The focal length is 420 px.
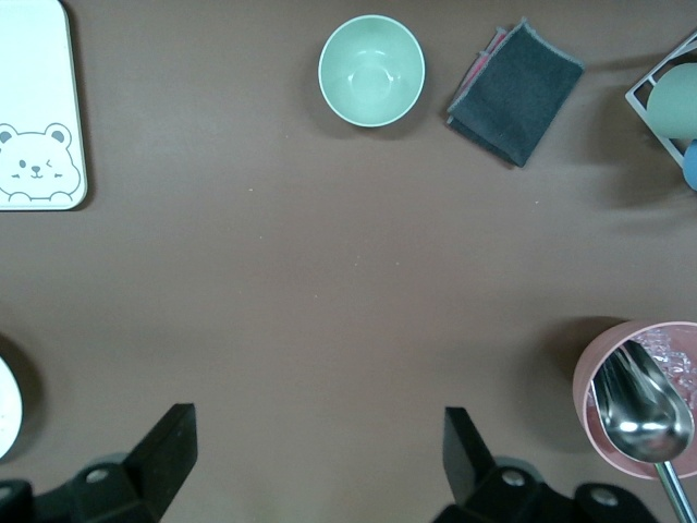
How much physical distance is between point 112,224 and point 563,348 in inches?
24.78

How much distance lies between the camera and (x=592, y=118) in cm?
51.8

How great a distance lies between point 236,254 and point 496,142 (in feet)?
1.175

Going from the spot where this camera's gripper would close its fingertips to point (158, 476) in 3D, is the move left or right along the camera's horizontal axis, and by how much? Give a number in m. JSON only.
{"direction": "left", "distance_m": 0.045}

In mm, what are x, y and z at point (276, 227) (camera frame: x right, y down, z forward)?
(-99, -47, 554)

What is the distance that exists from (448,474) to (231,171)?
1.592 feet

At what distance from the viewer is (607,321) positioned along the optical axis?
55.8cm

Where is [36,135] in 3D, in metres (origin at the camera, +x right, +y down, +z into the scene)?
(-0.411, -0.166, 0.545)

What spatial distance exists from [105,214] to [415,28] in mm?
466

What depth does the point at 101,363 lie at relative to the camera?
59.5 cm

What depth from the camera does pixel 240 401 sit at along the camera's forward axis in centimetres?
59.6

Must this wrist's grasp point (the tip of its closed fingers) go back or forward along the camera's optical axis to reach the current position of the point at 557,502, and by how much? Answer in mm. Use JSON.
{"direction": "back", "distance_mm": 62}

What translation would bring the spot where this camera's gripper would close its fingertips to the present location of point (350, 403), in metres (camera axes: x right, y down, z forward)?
(0.009, 0.137, 0.426)

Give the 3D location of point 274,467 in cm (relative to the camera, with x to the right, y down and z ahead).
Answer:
(-11.1, 29.8, 61.0)

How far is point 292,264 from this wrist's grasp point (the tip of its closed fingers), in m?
0.408

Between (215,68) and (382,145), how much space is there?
0.759 ft

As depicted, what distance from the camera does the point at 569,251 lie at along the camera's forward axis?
1.788 ft

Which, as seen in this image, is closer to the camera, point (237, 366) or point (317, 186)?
point (317, 186)

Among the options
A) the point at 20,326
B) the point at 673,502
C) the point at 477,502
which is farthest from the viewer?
the point at 20,326

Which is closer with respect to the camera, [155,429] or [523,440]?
[155,429]

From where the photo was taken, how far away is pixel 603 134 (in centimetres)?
52.0

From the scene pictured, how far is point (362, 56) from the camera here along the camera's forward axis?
500mm

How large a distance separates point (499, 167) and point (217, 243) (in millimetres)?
379

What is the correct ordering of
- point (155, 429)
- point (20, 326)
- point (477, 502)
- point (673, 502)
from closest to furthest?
point (477, 502) < point (155, 429) < point (673, 502) < point (20, 326)

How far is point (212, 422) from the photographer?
0.603m

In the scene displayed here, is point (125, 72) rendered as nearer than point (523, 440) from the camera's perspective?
Yes

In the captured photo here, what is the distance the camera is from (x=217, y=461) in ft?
2.008
